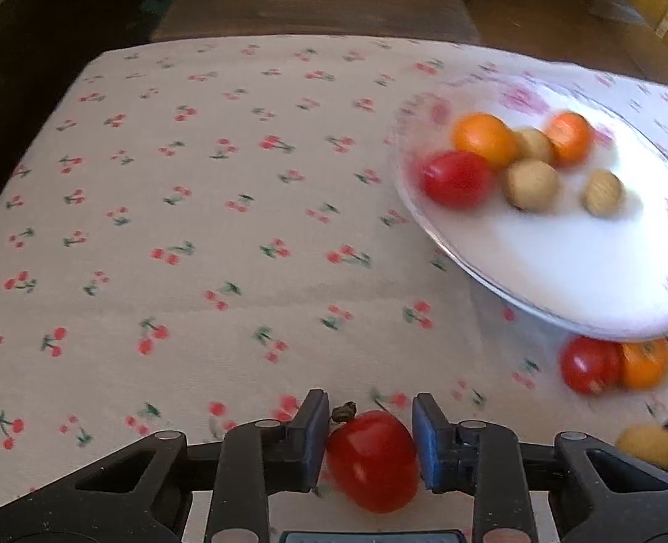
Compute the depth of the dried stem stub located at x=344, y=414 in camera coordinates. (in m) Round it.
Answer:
0.15 m
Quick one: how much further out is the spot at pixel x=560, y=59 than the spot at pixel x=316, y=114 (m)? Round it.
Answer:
0.56 m
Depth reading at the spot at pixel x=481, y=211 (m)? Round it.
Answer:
0.22 m
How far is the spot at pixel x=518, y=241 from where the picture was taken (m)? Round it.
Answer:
0.22 m
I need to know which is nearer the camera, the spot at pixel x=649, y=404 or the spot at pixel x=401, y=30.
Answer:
the spot at pixel x=649, y=404
